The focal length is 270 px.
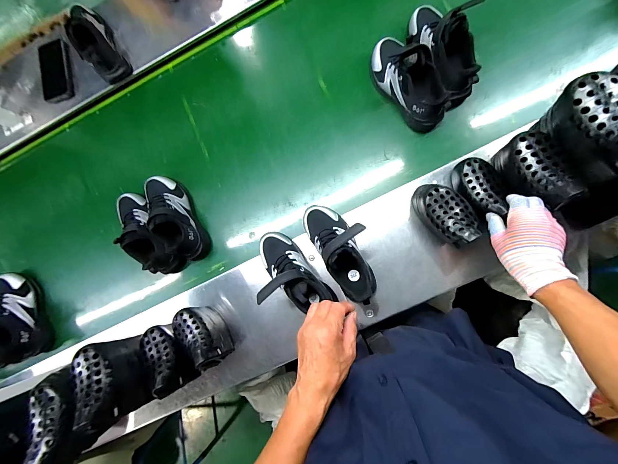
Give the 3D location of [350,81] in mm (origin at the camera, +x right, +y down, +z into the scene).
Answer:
(98, -355, 638)

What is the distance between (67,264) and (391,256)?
2.750 feet

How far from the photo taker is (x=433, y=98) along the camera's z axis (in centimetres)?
54.7

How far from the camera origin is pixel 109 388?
465mm

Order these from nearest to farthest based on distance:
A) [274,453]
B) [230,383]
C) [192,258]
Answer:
[274,453]
[230,383]
[192,258]

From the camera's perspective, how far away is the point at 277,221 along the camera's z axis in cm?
64.0

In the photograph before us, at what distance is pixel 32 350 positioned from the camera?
674mm

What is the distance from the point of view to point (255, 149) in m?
0.66

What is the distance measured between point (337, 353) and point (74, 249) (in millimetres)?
769

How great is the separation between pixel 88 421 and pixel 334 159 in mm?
652

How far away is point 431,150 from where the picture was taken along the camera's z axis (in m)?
0.62

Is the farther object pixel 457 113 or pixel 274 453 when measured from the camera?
pixel 457 113

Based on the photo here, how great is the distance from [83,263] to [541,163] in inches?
41.32

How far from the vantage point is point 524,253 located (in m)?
0.41

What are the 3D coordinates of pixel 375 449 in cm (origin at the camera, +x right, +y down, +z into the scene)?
(6.2, 20.3, 25.2)

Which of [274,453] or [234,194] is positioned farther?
[234,194]

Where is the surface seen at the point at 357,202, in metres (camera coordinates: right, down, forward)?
(0.113, -0.068, 0.628)

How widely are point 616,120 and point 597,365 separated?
31.7 cm

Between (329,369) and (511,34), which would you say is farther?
(511,34)

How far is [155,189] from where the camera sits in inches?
25.29

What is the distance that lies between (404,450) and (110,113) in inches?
37.05

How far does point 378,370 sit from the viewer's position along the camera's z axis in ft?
1.11

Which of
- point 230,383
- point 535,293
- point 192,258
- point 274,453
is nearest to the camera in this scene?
point 274,453
